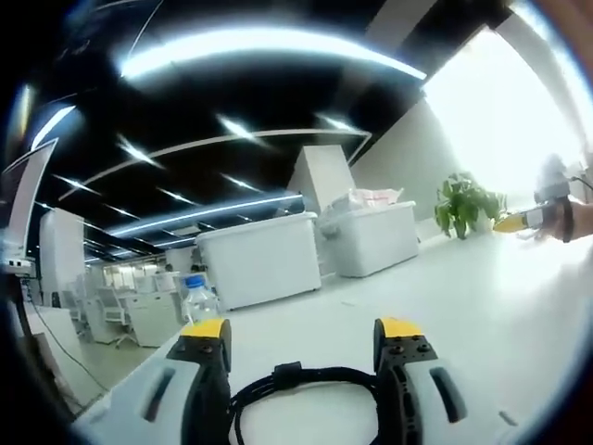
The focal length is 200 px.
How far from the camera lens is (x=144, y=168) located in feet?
8.218

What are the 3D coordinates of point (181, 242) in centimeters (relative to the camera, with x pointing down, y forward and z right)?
(48.2, 500.1, -365.2)

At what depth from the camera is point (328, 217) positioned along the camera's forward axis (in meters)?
0.799

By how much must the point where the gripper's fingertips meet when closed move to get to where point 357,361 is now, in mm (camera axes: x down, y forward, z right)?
(108, 60, 65)

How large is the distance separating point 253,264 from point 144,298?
2.441 meters

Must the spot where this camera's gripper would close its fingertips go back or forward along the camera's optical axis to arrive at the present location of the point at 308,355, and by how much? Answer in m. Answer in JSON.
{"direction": "forward", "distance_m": 0.105}

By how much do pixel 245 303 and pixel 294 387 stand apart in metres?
0.486

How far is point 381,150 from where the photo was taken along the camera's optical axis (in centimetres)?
326.4

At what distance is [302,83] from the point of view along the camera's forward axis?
6.570 feet

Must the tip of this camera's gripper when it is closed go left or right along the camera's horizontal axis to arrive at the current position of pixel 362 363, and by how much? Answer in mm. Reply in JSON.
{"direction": "right", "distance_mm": 70}

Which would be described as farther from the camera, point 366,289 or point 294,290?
point 294,290

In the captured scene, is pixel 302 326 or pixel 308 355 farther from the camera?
pixel 302 326

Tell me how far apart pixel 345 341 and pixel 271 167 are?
3.808 meters

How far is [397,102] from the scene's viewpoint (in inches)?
93.41

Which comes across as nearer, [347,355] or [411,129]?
[347,355]

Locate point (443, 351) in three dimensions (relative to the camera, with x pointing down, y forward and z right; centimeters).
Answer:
(13.1, 13.2, 14.6)

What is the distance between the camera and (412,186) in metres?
2.739

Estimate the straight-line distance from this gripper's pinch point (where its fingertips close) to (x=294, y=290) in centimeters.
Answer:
54.8

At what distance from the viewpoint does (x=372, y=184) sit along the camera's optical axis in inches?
145.73

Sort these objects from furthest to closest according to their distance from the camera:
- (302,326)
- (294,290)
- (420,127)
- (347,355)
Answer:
1. (420,127)
2. (294,290)
3. (302,326)
4. (347,355)

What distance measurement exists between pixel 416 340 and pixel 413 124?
3276 millimetres

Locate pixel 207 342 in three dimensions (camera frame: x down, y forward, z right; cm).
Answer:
(5.7, 7.5, -4.7)

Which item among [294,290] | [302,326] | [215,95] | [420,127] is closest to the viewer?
[302,326]

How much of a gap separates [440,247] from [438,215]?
160mm

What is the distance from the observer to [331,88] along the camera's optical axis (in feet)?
6.961

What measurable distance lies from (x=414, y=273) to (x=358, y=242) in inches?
9.46

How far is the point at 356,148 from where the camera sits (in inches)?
143.03
